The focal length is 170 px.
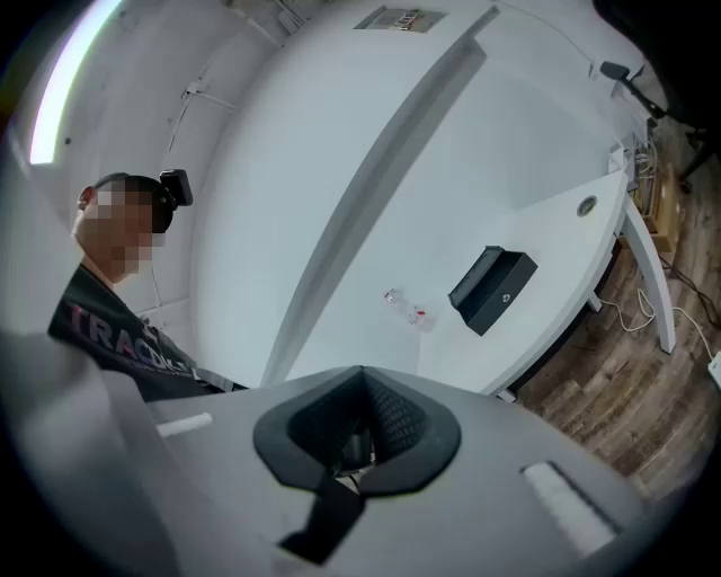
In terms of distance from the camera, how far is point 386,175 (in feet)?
2.554

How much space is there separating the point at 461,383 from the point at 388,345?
0.624 metres

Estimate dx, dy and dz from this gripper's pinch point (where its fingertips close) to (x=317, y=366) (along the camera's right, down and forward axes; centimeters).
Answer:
(-32.9, 55.2, 105.5)

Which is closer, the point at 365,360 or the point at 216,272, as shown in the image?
the point at 365,360

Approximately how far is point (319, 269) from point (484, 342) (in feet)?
2.866

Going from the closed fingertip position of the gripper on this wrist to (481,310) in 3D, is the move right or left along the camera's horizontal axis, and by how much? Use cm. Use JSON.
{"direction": "right", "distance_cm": 30.5}

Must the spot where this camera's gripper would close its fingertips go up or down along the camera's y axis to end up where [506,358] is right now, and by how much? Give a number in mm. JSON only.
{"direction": "down", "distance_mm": 92}

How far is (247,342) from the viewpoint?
3.956ft

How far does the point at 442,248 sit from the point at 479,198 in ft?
0.995

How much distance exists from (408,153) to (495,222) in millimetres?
542

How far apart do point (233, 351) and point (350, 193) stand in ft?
5.576

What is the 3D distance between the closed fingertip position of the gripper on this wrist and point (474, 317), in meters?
0.406

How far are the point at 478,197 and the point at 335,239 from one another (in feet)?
2.488

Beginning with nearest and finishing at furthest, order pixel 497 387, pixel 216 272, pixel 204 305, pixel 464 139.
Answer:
pixel 497 387 < pixel 464 139 < pixel 216 272 < pixel 204 305

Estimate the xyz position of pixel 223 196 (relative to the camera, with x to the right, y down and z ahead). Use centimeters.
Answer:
(-109.9, -69.6, 103.6)

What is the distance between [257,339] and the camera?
114.1 cm

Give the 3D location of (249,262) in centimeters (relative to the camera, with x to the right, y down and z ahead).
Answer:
(-75.6, -15.1, 101.1)

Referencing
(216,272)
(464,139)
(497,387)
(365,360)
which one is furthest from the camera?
(216,272)

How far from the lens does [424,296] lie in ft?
2.712

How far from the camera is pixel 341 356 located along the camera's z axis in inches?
42.01

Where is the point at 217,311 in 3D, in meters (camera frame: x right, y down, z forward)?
(-1.370, 0.255, 1.319)

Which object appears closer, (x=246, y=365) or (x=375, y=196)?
(x=375, y=196)

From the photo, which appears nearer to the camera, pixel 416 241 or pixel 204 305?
pixel 416 241

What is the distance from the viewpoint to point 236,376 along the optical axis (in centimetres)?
146.9

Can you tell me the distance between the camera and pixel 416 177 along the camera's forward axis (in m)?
0.737

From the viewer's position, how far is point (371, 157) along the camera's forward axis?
685 millimetres

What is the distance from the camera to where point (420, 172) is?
0.726 metres
